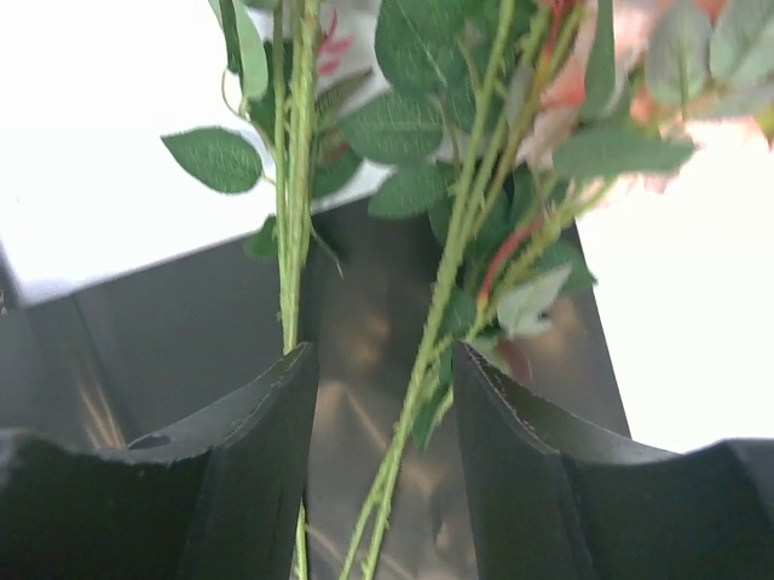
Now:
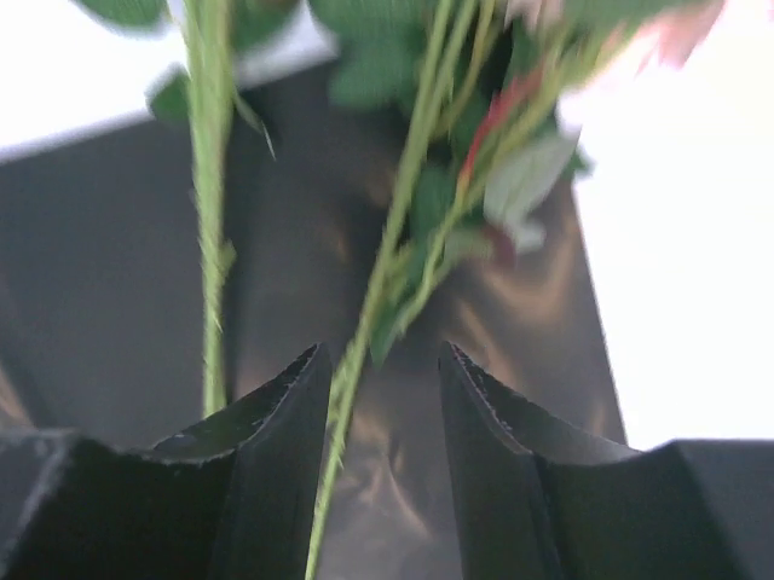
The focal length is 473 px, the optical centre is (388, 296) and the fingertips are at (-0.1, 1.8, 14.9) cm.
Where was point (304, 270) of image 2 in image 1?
[361, 368]
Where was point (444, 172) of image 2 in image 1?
[465, 294]
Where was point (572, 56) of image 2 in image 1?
[570, 196]
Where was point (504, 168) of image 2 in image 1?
[512, 293]
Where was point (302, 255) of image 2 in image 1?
[360, 356]
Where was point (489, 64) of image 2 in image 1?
[506, 195]
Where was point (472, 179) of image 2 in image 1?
[490, 297]
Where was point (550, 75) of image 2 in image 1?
[552, 214]
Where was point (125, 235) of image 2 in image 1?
[221, 342]
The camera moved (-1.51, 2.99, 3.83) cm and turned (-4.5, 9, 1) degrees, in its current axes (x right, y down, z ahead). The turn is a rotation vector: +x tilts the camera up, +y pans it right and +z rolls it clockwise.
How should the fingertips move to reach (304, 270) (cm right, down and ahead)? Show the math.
Match in image 1: (361, 368)
Lens distortion: small
With the camera's turn undone = (361, 368) rotated by (4.5, -9, -1) degrees = (287, 333)
Shift in y = 333 - 270 = 63 px
Pixels from centre = 333 - 296 = 37 px
Depth = (focal length × move down - pixels from centre × move ahead) / shift = (473 × 2.99 - 37 × 3.83) / 63 = (1414.27 - 141.71) / 63 = 1272.56 / 63 = 20.2 cm
Right of the camera = (x - centre x) × depth / focal length = (304 - 388) × 20.2 / 473 = -3.6 cm
Down from the camera = (y - centre y) × depth / focal length = (270 - 296) × 20.2 / 473 = -1.1 cm
From the fingertips = (right, down, depth) - fingertips = (-3.6, -1.1, 20.2) - (-0.1, 1.8, 14.9) = (-3.5, -2.9, 5.3) cm
Is that point where the fingertips would close? no
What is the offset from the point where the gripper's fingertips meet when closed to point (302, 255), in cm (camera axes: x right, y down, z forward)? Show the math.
Match in image 1: (360, 356)
Lens distortion: small
With the camera's turn undone = (360, 356) rotated by (4.5, -9, -1) degrees = (285, 321)
Shift in y = 321 - 255 = 66 px
Pixels from centre = 321 - 296 = 25 px
Depth = (focal length × move down - pixels from centre × move ahead) / shift = (473 × 2.99 - 25 × 3.83) / 66 = (1414.27 - 95.75) / 66 = 1318.52 / 66 = 20.0 cm
Right of the camera = (x - centre x) × depth / focal length = (302 - 388) × 20.0 / 473 = -3.6 cm
Down from the camera = (y - centre y) × depth / focal length = (255 - 296) × 20.0 / 473 = -1.7 cm
From the fingertips = (right, down, depth) - fingertips = (-3.6, -1.7, 20.0) - (-0.1, 1.8, 14.9) = (-3.5, -3.5, 5.1) cm
Is that point where the fingertips would close? no
